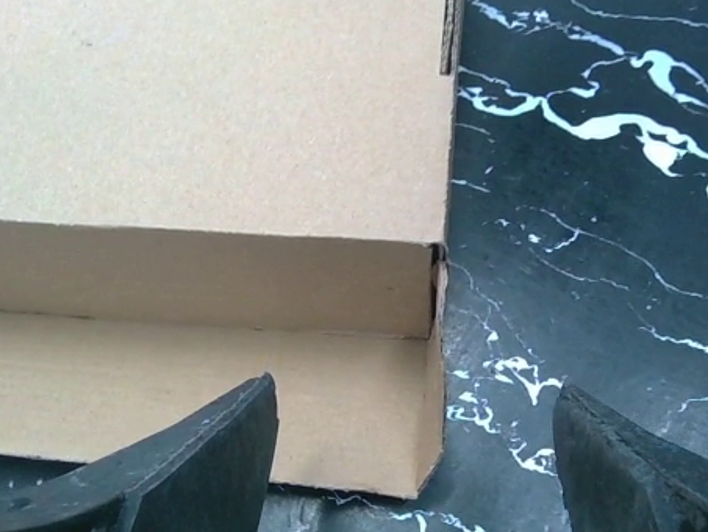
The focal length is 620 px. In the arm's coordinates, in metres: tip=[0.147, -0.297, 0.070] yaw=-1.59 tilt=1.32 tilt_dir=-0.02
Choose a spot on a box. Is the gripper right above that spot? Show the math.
Box: pixel (191, 138)
Where the gripper would land: (412, 448)
Error right in the picture ~ -0.067 m
Error up in the picture ~ 0.078 m
Picture right, in the arm's axes = (cos(yaw), sin(yaw)) = (cos(-1.59), sin(-1.59)) = (-0.019, -1.000)
Picture up, in the arm's axes = (-sin(yaw), cos(yaw)) = (1.000, -0.019)
Move = error right * picture right + error up * picture up = -0.067 * (-0.019, -1.000) + 0.078 * (1.000, -0.019) = (0.079, 0.066) m
New position = tip + move = (0.147, -0.297) + (0.079, 0.066) = (0.226, -0.231) m
Length of the move = sqrt(0.079**2 + 0.066**2) = 0.103 m
Lined up (within 0.02 m)? 0.103 >= 0.02, so no
